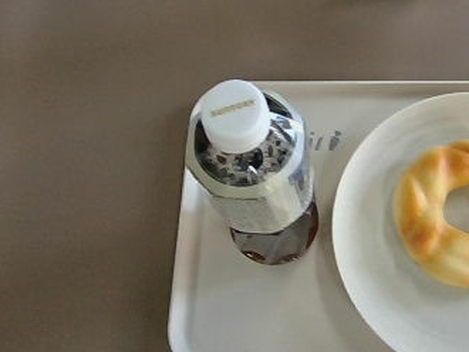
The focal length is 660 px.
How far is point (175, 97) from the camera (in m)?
0.534
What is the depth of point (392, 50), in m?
0.527
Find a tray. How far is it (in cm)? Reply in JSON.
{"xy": [253, 322], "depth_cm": 46.2}
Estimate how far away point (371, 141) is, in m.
0.476
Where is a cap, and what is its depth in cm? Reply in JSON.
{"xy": [233, 105], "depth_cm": 33.3}
